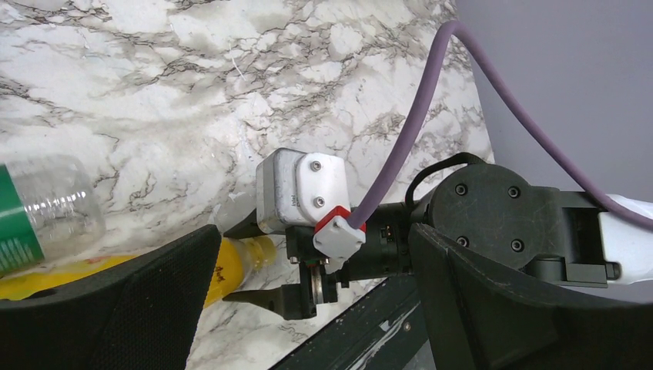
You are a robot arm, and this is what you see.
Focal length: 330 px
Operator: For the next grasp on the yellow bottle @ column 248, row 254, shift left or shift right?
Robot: left
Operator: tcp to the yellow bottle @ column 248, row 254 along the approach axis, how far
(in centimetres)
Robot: 6.3
